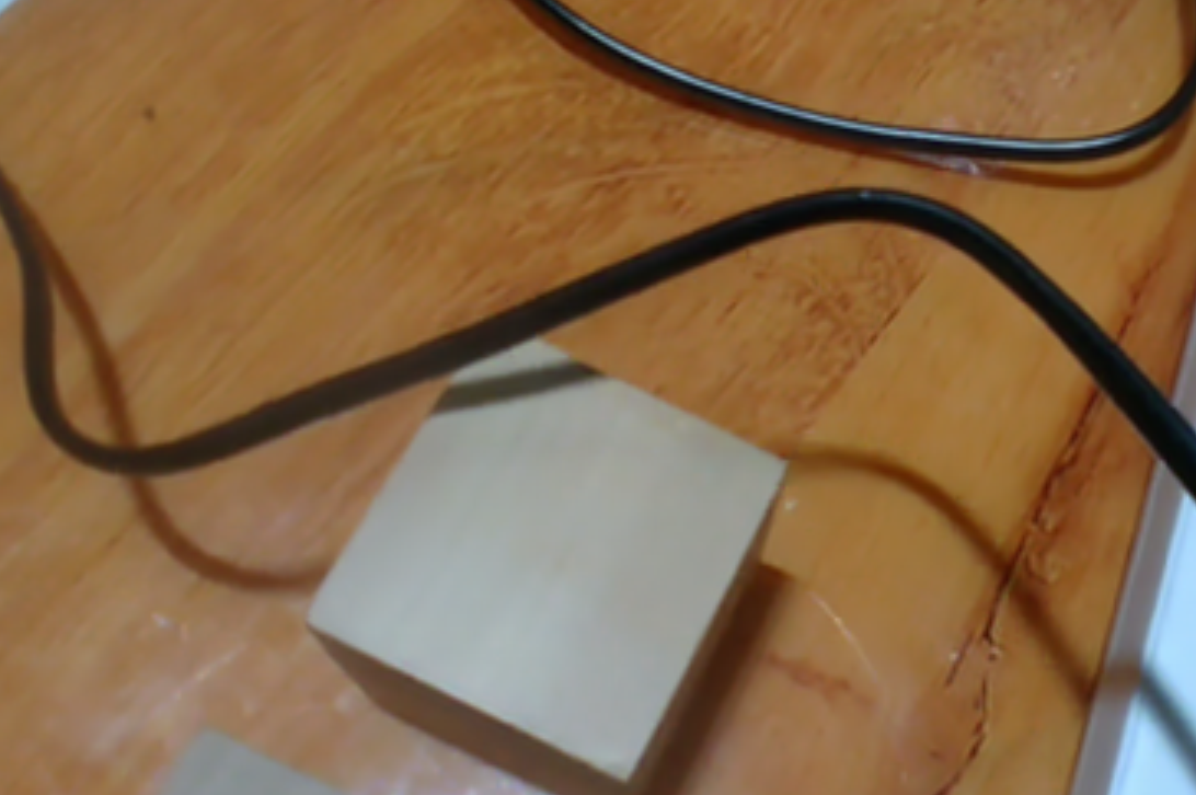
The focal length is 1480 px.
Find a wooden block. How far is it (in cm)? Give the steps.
Pixel: (530, 589)
Opposite edges: (384, 486), (707, 647)
Apparent size = sqrt((707 - 384)**2 + (647 - 486)**2) = 361 px
True size ~ 4.9 cm
Depth = focal length * true size / apparent size = 1480 * 4.9 / 361 = 20.1 cm
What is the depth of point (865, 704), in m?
0.247
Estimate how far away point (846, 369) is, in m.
0.267
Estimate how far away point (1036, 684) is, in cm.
25.1
